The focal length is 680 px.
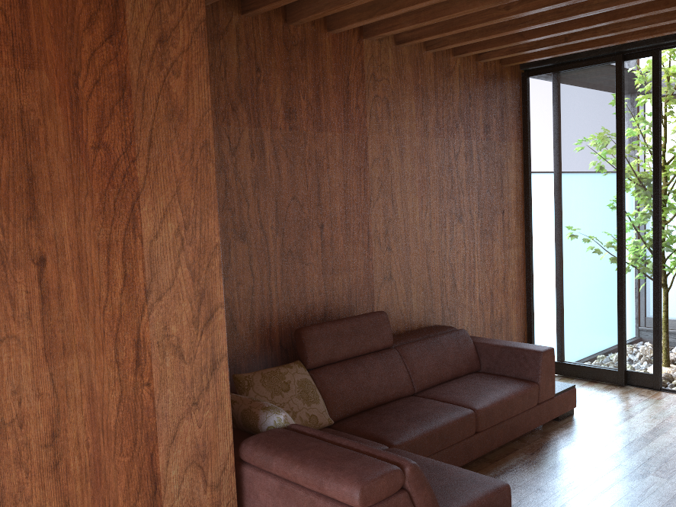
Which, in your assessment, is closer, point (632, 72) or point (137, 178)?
point (137, 178)

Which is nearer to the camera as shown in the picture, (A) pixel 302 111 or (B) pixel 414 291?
(A) pixel 302 111

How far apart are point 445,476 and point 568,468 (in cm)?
109

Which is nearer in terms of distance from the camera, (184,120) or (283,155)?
(184,120)

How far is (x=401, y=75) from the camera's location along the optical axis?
4.11m

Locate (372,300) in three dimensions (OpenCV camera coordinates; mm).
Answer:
(203, 279, 3981)

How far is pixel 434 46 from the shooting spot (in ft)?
13.8

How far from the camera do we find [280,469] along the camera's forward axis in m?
2.21

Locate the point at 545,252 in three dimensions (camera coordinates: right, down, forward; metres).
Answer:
(1.56, -0.01, 5.01)

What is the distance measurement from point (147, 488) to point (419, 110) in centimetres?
289

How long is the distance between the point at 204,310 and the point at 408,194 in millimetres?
2197

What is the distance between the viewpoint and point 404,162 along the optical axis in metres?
4.15

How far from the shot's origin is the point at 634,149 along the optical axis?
14.8ft

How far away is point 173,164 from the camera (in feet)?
7.06

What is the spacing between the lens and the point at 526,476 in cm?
325

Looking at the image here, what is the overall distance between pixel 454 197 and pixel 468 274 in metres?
0.55

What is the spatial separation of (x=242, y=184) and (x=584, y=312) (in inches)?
110

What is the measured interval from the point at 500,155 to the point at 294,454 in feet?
10.7

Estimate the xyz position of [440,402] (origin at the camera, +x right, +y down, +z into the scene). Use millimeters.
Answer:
(534, 777, 3502)

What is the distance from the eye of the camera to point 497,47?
4.22m

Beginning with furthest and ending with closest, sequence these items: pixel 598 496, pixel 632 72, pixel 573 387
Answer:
pixel 632 72
pixel 573 387
pixel 598 496

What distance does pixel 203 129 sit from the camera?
7.28ft

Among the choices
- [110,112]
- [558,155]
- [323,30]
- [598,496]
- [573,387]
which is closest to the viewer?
[110,112]
